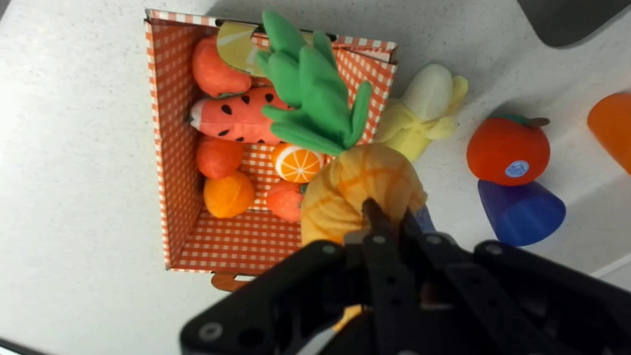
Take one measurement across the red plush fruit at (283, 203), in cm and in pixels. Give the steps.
Real size ≈ 4.2 cm
Endpoints: (282, 218), (286, 181)
Size in pixels = √((286 - 282)² + (218 - 181)²) = 37 px
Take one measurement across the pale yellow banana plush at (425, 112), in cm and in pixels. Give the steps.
Real size ≈ 6.0 cm
Endpoints: (400, 99), (455, 129)
Size in pixels = √((455 - 400)² + (129 - 99)²) = 63 px
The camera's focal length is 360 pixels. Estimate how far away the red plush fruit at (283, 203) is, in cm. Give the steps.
Depth = focal length × real size / size in pixels = 360 × 4.2 / 37 = 40.9 cm
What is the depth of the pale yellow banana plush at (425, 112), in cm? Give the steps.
Depth = focal length × real size / size in pixels = 360 × 6.0 / 63 = 34.3 cm
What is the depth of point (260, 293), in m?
0.10
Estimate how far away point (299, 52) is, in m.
0.18
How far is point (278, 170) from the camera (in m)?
0.38
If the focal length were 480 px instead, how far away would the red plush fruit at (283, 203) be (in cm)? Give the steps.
Depth = focal length × real size / size in pixels = 480 × 4.2 / 37 = 54.5 cm
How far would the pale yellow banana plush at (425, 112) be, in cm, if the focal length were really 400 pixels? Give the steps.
Depth = focal length × real size / size in pixels = 400 × 6.0 / 63 = 38.1 cm
